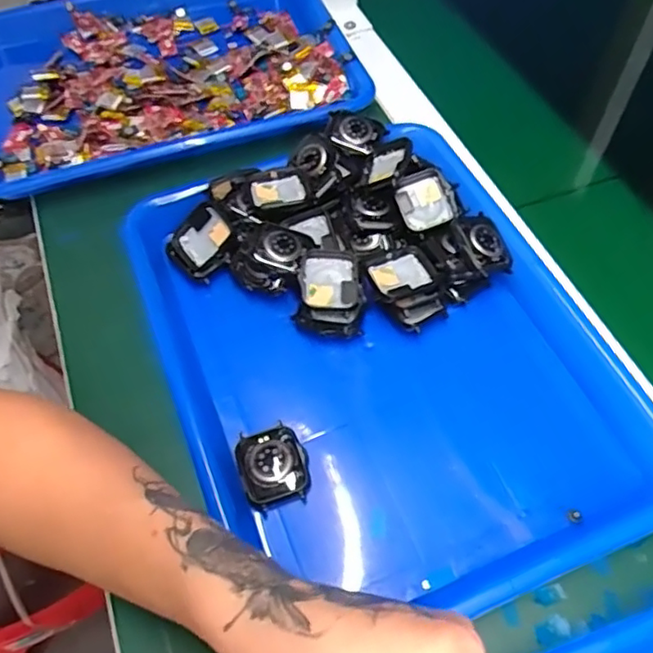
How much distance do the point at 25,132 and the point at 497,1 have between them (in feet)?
1.779

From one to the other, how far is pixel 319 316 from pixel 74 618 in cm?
73.9

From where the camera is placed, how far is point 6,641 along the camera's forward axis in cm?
83.6

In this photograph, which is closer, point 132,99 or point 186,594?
point 186,594

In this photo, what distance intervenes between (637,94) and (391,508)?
2.430 ft

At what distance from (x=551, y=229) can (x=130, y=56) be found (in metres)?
0.594

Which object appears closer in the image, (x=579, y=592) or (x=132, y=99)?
(x=579, y=592)

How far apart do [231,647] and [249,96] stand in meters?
0.432

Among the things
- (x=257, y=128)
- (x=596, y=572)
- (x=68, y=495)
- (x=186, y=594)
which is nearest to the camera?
(x=186, y=594)

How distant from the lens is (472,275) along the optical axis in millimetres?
399

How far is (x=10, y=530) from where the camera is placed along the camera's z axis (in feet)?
1.001

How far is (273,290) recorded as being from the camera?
0.405 m

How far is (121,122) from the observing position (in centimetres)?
49.9

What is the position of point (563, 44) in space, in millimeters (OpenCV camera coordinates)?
(307, -366, 783)

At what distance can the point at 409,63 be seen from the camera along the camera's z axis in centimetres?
73.8

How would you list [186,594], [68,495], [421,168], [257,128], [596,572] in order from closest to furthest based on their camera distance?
[186,594] < [68,495] < [596,572] < [421,168] < [257,128]

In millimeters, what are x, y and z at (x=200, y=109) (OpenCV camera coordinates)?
(-107, -184, 512)

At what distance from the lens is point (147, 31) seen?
0.576 m

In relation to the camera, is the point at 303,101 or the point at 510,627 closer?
the point at 510,627

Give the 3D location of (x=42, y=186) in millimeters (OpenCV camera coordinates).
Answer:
(-214, -105, 459)

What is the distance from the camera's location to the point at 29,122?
513 millimetres

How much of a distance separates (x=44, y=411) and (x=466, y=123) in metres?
0.713

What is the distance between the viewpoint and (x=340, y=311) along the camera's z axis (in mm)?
383
